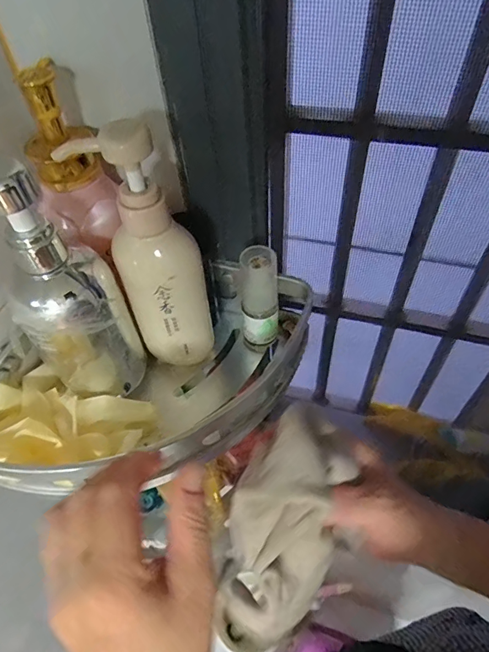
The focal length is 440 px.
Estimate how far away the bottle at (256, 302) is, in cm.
37.1
